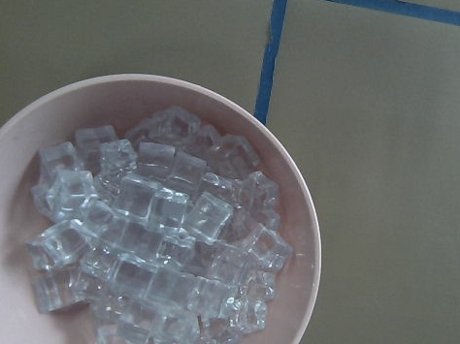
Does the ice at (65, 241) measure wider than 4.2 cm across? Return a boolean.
false
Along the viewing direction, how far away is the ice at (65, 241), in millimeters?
Its depth is about 280 mm.
